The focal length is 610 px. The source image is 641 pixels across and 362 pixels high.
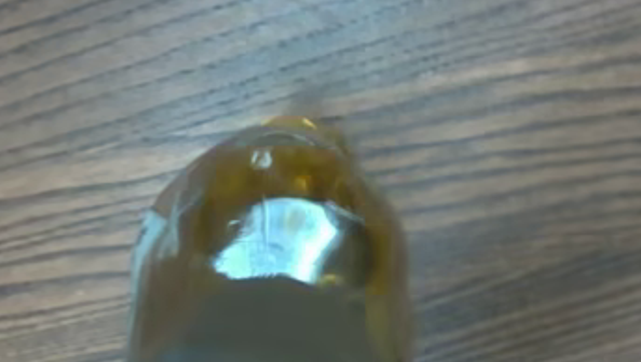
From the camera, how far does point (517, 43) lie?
207 millimetres

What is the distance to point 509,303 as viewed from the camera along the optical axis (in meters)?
0.216

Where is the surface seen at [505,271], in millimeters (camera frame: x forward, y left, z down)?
(215, -66, 32)

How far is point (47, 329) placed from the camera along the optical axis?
0.215 meters

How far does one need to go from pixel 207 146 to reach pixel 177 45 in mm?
35

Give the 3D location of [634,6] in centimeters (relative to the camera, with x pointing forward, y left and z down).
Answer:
(20.6, -10.4, -5.8)

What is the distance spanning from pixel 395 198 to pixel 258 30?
74 mm

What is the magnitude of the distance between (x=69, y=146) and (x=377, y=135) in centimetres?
10.6

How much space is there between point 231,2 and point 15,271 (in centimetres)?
12.1

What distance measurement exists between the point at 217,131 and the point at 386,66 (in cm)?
6.2

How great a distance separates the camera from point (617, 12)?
20.6cm

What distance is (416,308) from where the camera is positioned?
216 millimetres

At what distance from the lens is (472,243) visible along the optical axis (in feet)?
0.701

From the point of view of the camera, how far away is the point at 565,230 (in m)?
0.214

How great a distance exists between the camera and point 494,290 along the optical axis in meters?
0.215

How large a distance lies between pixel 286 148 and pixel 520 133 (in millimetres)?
81

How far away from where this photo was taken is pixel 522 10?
20.6cm

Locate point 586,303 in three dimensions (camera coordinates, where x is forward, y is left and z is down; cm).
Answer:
(21.7, -9.5, 4.4)
